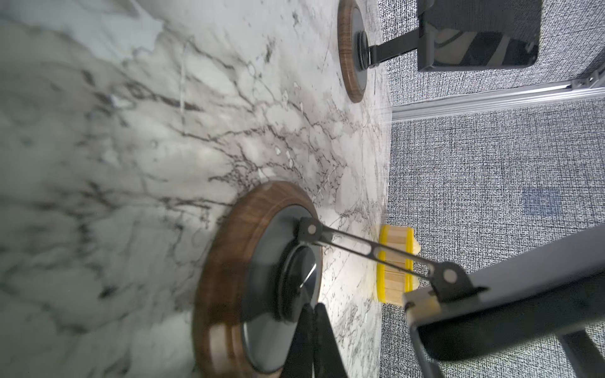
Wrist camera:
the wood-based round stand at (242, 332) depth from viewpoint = 7.3 centimeters.
